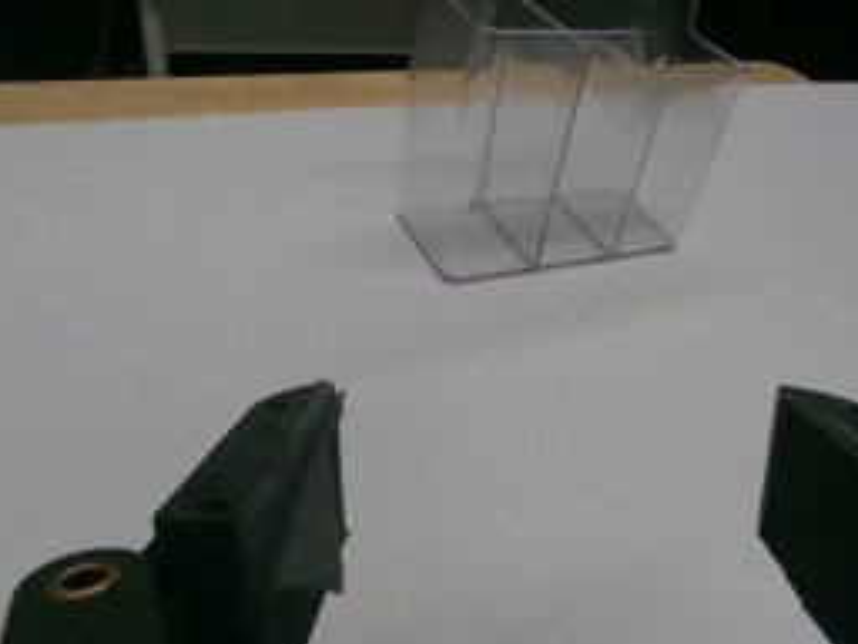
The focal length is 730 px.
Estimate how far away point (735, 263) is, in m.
0.356
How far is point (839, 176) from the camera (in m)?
0.456
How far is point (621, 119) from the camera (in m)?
0.281
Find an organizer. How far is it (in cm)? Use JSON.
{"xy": [574, 92], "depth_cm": 26.3}
